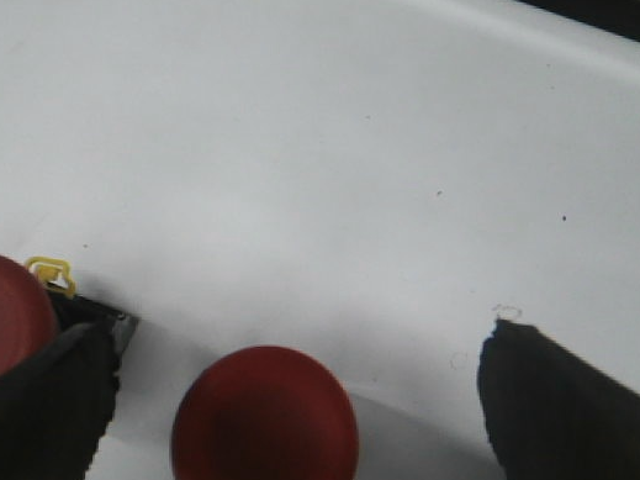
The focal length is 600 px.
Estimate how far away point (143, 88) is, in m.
0.22
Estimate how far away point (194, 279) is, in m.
0.21
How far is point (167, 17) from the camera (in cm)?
23.2
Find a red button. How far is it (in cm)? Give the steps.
Pixel: (265, 427)
Edge pixels: (172, 446), (356, 446)
Size in the image = 356 - 172 = 184 px
True size ≈ 3.8 cm
Distance = focal length × true size / size in the image = 600 × 3.8 / 184 = 12.4 cm
